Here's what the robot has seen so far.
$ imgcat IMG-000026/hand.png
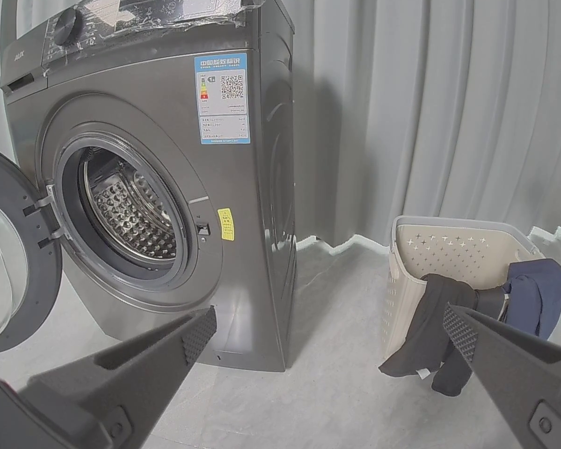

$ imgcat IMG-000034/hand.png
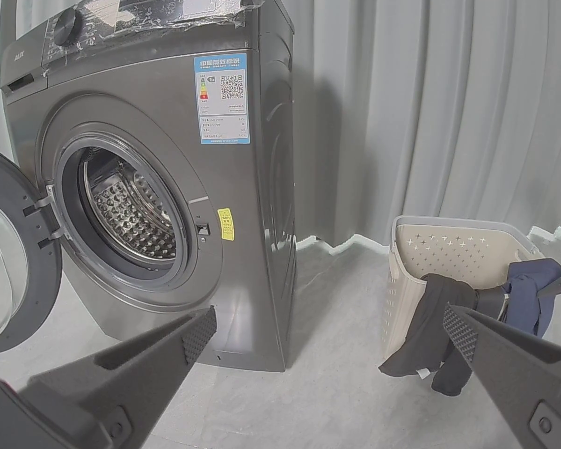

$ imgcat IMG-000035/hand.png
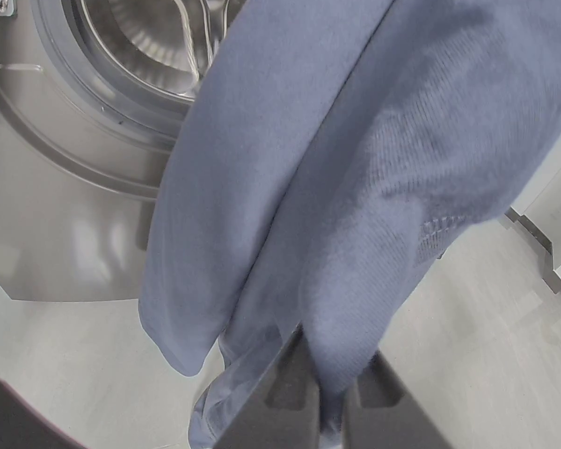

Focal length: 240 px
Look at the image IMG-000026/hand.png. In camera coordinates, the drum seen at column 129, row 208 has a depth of 66.1 cm.
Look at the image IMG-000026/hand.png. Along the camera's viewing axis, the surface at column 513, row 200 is 87.2 cm out.
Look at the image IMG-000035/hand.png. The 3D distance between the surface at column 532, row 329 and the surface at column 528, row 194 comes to 154.3 cm.
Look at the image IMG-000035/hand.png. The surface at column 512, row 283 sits 85.7 cm from the camera.
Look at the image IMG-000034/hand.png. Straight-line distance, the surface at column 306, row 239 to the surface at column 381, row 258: 33.9 cm.
